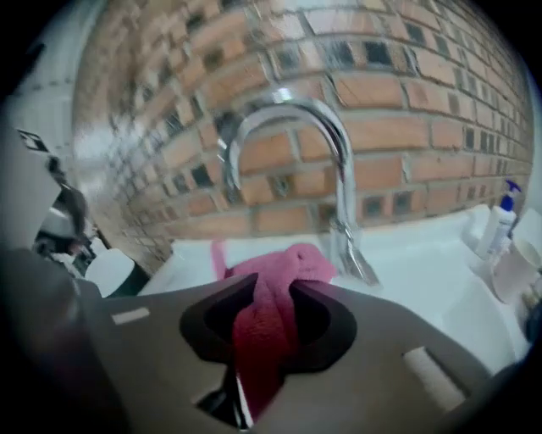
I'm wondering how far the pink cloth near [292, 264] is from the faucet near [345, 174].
11 centimetres
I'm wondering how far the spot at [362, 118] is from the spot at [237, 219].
29 centimetres
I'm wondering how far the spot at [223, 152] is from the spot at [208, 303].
13 centimetres
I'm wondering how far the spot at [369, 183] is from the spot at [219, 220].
32 centimetres
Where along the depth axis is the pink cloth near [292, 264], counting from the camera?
9 centimetres
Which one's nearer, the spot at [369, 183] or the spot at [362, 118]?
the spot at [362, 118]
